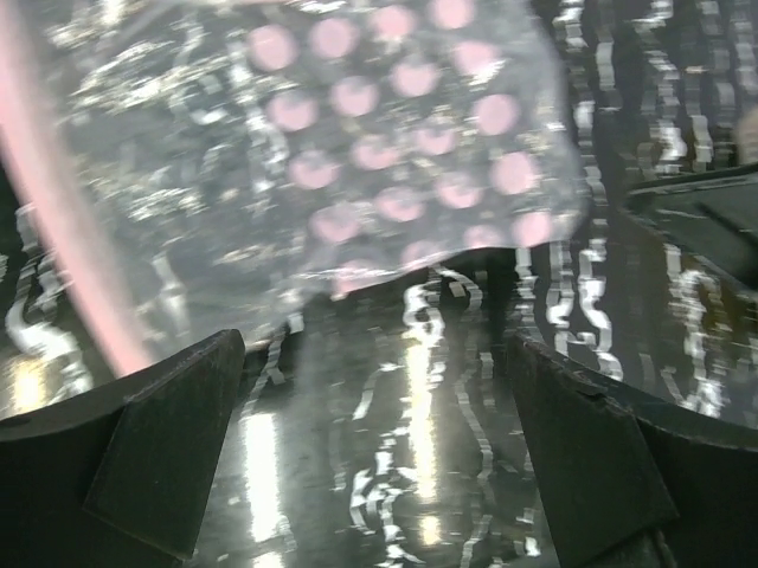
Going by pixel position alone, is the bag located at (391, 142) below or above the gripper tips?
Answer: above
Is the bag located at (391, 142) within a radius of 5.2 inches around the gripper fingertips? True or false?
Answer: false
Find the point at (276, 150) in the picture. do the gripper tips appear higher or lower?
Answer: lower
